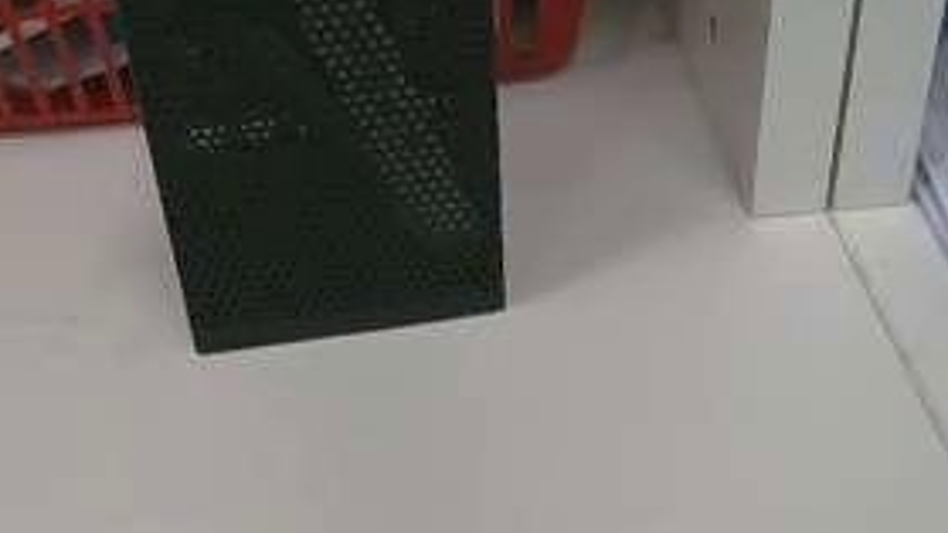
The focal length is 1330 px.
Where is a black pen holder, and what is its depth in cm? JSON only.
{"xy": [310, 42], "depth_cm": 25.4}
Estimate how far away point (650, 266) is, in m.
0.31
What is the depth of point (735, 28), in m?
0.32
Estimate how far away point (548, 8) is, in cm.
36.1
